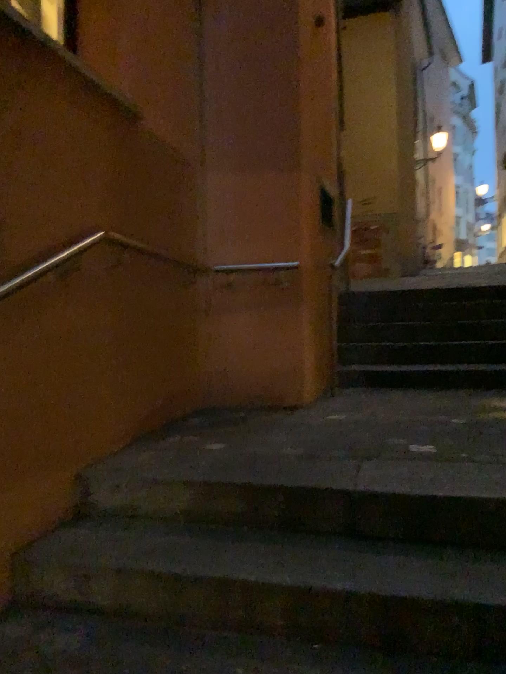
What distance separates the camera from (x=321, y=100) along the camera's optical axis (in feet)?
11.0

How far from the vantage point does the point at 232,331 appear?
334 cm

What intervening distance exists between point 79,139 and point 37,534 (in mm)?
1426

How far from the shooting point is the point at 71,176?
208 centimetres

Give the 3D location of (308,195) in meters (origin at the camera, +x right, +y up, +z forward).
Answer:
(0.33, 0.78, 3.26)

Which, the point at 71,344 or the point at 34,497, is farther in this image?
the point at 71,344

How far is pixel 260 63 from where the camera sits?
3291mm

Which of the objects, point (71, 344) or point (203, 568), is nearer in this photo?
point (203, 568)

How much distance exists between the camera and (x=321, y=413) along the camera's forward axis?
9.69ft

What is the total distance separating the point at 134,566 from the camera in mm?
1671

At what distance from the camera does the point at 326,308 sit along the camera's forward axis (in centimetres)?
347

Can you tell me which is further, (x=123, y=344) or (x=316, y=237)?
(x=316, y=237)

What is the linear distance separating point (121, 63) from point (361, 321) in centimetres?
288

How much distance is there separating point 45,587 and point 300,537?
0.81 metres

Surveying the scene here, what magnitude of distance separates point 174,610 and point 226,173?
2443 mm

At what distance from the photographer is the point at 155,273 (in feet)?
8.94

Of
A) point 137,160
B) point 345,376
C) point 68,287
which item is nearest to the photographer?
point 68,287

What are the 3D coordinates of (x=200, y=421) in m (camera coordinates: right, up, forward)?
(-0.26, -0.47, 2.85)

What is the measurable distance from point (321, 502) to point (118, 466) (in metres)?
0.77

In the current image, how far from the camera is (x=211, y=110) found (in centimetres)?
333

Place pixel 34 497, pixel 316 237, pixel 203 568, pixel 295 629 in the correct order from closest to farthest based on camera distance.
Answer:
pixel 295 629 → pixel 203 568 → pixel 34 497 → pixel 316 237

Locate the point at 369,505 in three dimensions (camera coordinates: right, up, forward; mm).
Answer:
(375, -564, 1798)

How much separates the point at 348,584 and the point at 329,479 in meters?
0.45
